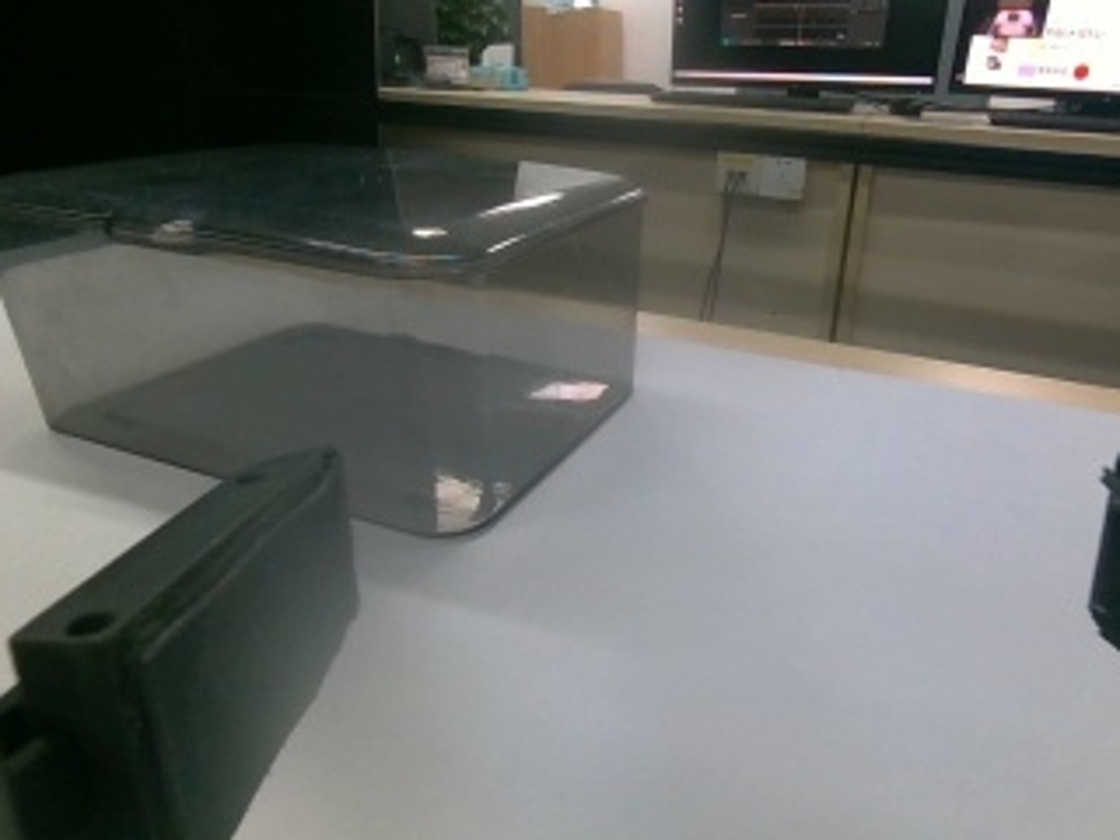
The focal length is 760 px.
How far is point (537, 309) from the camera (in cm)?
27.6
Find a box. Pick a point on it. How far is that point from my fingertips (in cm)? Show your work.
Where the fingertips would meet: pixel (713, 463), depth ≈ 11.2 cm
Box: pixel (281, 299), depth ≈ 24.6 cm
Ahead = object depth − fingertip depth = 24.6 − 11.2 = 13.4 cm
Right of the fingertips ≈ -12.9 cm
Down from the fingertips ≈ -4.5 cm
Distance = √(ahead² + right² + down²) = √(13.4² + (-12.9)² + (-4.5)²) = 19.1 cm
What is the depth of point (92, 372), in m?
0.301
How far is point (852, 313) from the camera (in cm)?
153.5
